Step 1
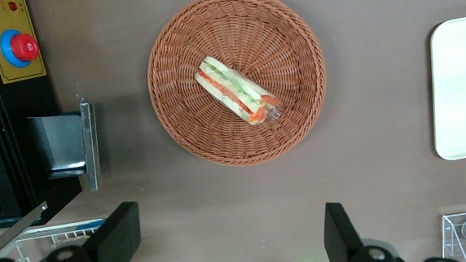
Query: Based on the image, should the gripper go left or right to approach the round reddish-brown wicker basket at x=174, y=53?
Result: Left.
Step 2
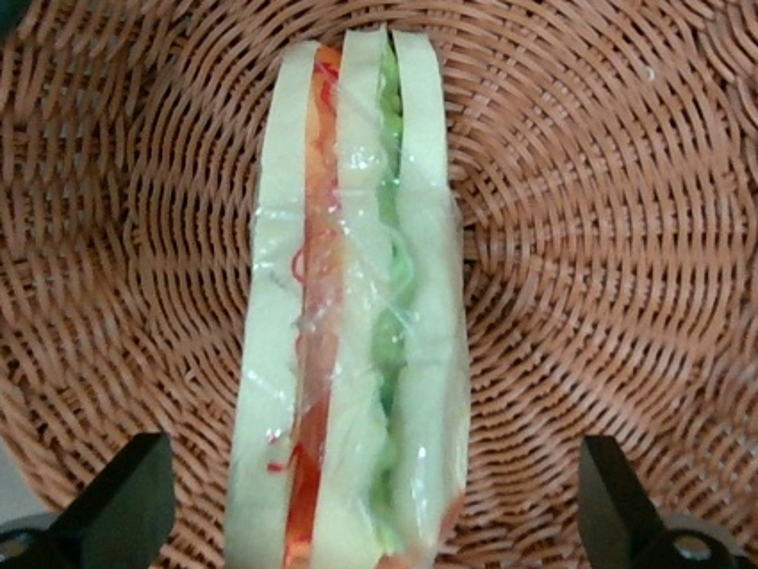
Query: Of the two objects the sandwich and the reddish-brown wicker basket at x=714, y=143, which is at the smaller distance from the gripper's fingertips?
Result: The sandwich.
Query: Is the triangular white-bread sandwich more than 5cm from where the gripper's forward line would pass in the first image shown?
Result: No.
